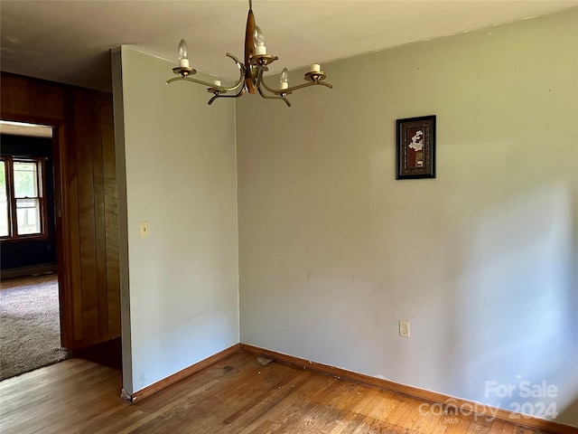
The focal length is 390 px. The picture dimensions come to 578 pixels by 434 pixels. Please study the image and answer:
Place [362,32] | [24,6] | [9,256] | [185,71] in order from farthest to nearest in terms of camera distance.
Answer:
1. [9,256]
2. [362,32]
3. [24,6]
4. [185,71]

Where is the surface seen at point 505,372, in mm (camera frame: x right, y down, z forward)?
(1287, 927, 2291)

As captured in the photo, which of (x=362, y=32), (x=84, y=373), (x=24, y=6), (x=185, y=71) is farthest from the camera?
(x=84, y=373)

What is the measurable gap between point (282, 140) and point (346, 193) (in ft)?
2.29

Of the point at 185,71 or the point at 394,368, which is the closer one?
the point at 185,71

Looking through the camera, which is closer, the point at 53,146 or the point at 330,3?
the point at 330,3

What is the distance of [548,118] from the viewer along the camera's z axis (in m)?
2.11

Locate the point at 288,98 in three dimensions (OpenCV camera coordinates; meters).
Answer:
(0.00, -0.93, 3.02)

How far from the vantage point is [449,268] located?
2.42 metres

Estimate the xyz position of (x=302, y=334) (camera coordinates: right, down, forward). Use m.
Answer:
(0.10, 0.93, 3.06)

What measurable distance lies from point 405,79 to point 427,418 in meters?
2.12

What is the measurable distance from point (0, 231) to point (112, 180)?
3995 millimetres

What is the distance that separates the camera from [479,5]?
2.00m

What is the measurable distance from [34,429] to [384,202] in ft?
8.36

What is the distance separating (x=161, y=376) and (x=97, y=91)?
8.43ft

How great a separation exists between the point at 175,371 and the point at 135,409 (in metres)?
0.43

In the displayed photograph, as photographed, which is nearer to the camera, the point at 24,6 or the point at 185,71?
the point at 185,71

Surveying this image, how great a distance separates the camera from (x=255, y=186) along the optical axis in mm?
3240

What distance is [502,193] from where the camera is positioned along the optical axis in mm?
2240

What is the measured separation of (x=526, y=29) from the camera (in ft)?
7.07

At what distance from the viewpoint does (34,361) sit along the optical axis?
317 centimetres

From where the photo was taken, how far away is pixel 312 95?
2887 millimetres

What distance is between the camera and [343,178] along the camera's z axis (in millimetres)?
2789
